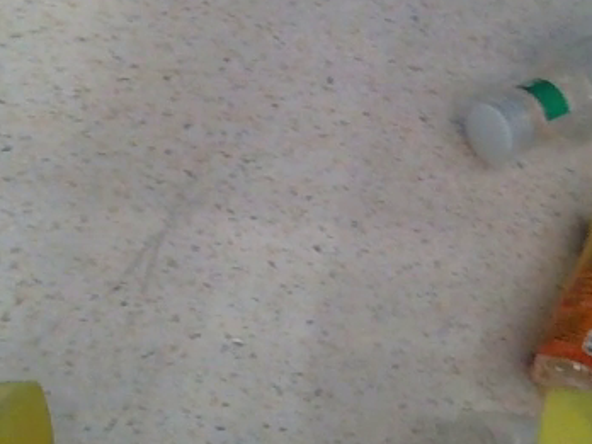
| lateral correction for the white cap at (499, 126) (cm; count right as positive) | 12 |
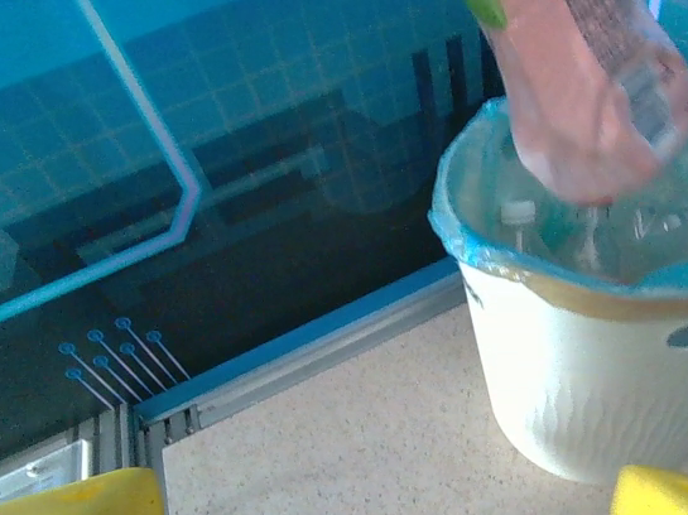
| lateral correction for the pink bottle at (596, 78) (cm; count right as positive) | 8 |
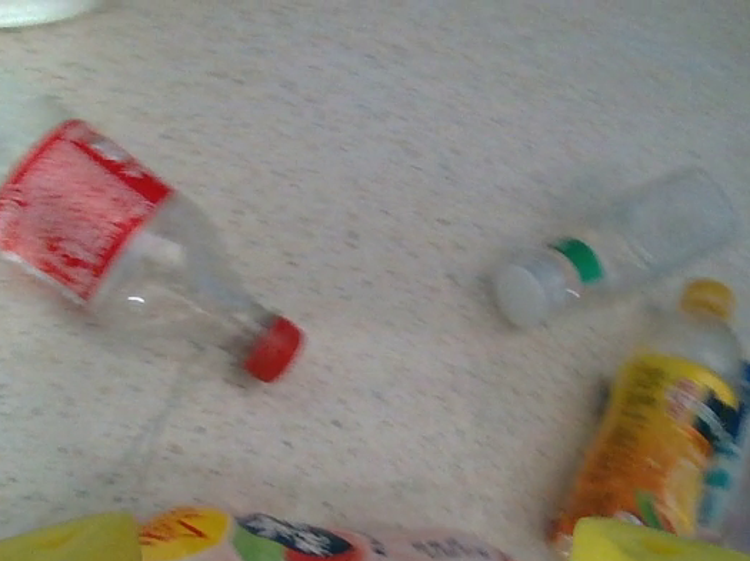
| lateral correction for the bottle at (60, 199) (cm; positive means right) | -11 |
